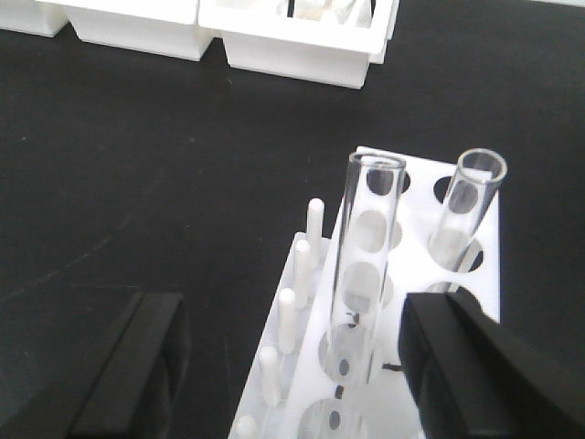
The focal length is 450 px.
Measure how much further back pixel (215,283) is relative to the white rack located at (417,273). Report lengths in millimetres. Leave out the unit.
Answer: 105
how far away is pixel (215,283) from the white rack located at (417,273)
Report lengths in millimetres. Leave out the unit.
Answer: 147
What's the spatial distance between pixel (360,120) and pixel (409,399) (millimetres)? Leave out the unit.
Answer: 272
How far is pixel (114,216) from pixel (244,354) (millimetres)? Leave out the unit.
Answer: 140
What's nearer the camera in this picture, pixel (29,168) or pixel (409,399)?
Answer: pixel (409,399)
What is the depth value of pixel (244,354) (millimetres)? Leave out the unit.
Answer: 261
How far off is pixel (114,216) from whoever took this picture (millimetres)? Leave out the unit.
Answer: 324
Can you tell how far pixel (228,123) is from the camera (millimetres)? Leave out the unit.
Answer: 386
